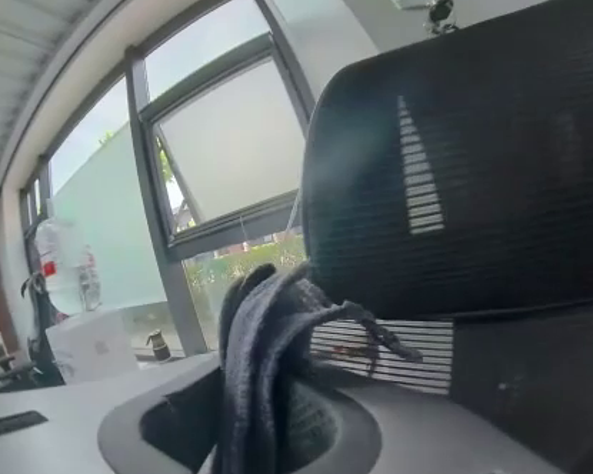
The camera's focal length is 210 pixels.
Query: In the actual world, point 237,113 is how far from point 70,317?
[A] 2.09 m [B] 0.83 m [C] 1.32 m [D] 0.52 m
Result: [C] 1.32 m
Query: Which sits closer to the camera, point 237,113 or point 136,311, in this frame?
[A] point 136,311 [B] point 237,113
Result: [B] point 237,113
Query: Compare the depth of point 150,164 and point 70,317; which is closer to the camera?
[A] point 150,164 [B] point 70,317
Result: [B] point 70,317
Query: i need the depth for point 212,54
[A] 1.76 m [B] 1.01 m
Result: [B] 1.01 m
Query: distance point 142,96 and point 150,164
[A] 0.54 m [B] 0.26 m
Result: [A] 0.54 m
